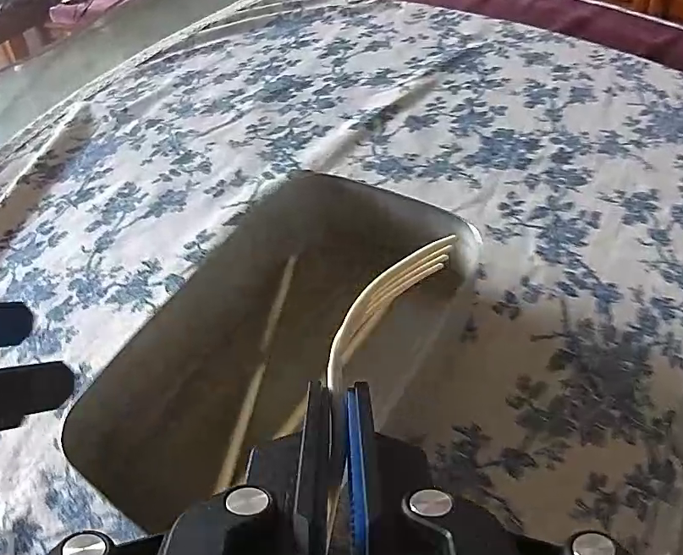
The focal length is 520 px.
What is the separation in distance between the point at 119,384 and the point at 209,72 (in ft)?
1.366

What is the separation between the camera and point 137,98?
20.09 inches

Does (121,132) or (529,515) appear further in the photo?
(121,132)

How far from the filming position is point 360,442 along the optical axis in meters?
0.098

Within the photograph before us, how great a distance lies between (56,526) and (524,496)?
0.233 metres

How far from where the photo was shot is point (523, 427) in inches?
9.48

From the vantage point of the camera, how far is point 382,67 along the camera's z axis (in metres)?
0.503

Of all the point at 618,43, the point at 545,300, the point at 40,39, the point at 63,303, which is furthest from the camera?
the point at 40,39

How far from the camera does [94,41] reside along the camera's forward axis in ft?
2.249

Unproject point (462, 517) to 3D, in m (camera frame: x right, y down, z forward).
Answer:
(0.019, 0.038, 0.076)

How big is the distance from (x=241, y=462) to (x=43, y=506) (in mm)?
115

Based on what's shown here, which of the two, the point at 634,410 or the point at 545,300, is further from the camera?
the point at 545,300

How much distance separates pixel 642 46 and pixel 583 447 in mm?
867

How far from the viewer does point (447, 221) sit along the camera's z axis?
10.57 inches

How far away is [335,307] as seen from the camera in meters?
0.299

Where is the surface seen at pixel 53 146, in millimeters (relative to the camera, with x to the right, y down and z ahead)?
(-286, -130, 452)

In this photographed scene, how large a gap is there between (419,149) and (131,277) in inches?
9.29

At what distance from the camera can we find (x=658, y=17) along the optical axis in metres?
0.908

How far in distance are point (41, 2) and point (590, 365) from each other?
1.861 metres

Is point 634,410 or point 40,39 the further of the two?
point 40,39

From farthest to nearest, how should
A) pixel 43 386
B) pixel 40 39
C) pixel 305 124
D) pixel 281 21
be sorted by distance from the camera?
pixel 40 39
pixel 281 21
pixel 305 124
pixel 43 386

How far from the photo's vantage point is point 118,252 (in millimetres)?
351

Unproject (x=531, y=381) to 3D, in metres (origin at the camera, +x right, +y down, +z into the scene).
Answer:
(0.099, 0.054, 0.257)
